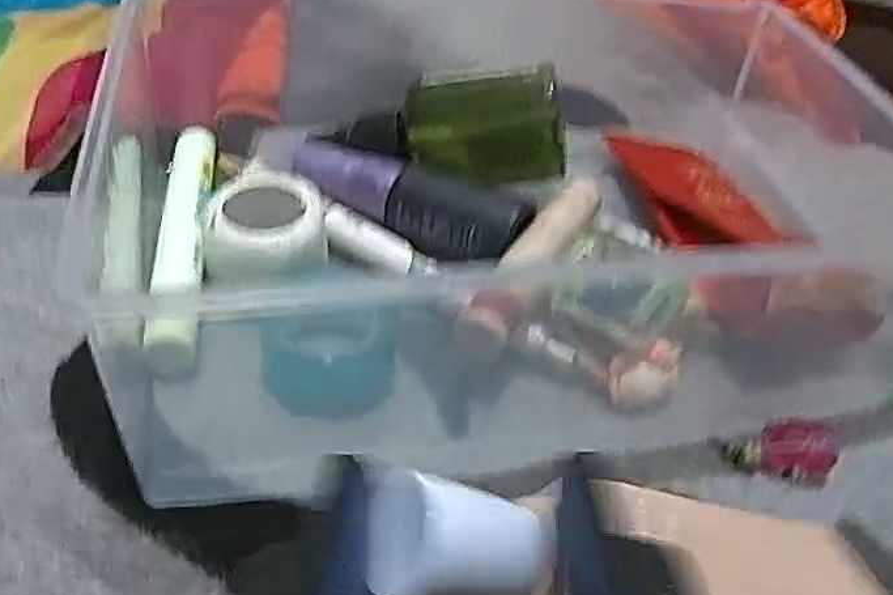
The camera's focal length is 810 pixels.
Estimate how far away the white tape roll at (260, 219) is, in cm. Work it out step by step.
Real size ~ 3.6 cm
Edge pixels: (205, 228), (324, 221)
Size in the image = sqrt((324 - 205)**2 + (228 - 221)**2) = 119 px
Distance from the camera = focal length * real size / size in the image = 810 * 3.6 / 119 = 24.5 cm
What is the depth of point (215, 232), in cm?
23.0
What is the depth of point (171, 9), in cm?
25.2
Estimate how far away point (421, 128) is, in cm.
27.3
